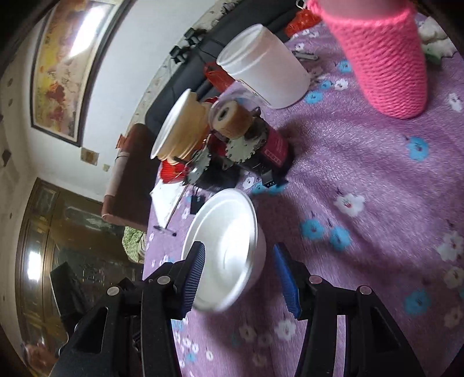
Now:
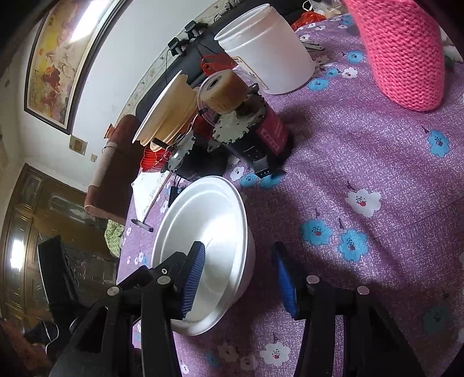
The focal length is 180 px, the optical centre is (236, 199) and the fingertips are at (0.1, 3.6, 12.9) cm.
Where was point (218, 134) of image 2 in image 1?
[230, 153]
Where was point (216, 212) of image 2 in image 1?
[233, 217]
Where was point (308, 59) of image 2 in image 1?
[303, 73]
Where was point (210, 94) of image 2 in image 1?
[221, 124]
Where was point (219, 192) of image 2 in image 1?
[235, 201]
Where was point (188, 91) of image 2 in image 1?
[197, 108]
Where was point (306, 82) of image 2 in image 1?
[303, 95]
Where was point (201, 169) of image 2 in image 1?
[218, 181]
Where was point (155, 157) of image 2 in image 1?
[173, 170]
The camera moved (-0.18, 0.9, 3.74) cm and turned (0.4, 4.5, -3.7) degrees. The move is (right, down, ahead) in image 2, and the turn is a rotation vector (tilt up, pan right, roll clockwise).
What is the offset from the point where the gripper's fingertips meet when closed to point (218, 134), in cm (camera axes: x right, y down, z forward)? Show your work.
In image 1: (230, 153)
Lens distortion: too large to triangulate
Depth ≈ 15.1 cm
Right of the camera ≈ -1.6 cm
Down from the camera ≈ -5.8 cm
From the fingertips = (right, down, depth) - fingertips = (-1.6, -5.8, 15.1) - (0.1, 3.6, 12.9) = (-1.7, -9.4, 2.2) cm
Between the fingers? no
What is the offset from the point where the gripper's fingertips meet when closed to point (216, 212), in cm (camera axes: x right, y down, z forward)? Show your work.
In image 1: (233, 217)
Lens distortion: small
Without the rotation = (233, 217) rotated by (-0.4, -4.5, 3.7) degrees = (218, 218)
Parallax in y = 218 - 212 = 6 px, too small to triangulate
Depth ≈ 17.0 cm
Right of the camera = (x - centre x) · depth / focal length = (216 - 236) · 17.0 / 180 = -1.9 cm
Down from the camera = (y - centre y) · depth / focal length = (212 - 199) · 17.0 / 180 = 1.2 cm
From the fingertips = (right, down, depth) - fingertips = (-1.9, 1.2, 17.0) - (0.1, 3.6, 12.9) = (-2.0, -2.4, 4.1) cm
Between the fingers? no
